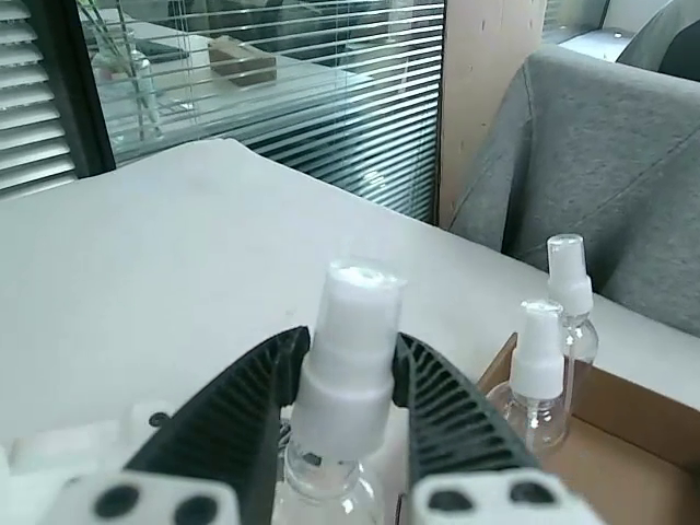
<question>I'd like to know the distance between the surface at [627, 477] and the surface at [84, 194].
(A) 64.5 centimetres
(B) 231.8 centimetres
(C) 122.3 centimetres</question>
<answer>A</answer>
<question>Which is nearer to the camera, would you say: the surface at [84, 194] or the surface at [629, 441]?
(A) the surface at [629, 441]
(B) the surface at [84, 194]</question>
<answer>A</answer>
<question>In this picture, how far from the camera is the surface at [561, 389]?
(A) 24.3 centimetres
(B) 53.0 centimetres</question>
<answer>A</answer>
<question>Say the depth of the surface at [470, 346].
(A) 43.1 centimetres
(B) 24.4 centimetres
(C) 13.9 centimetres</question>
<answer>A</answer>
